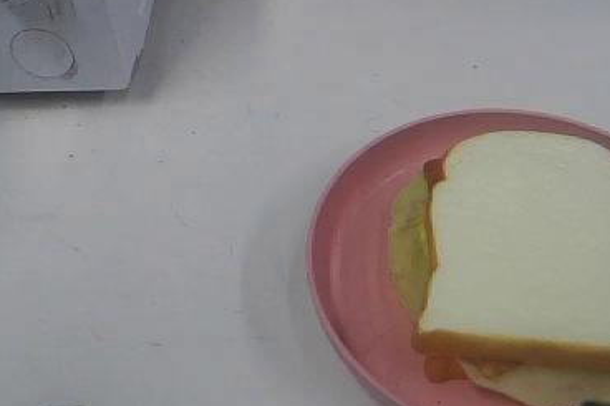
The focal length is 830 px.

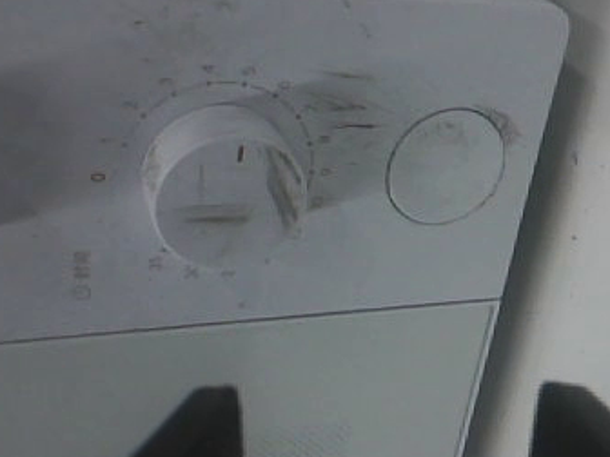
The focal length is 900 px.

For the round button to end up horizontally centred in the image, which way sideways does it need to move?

left

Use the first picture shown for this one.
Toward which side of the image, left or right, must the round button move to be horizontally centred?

right

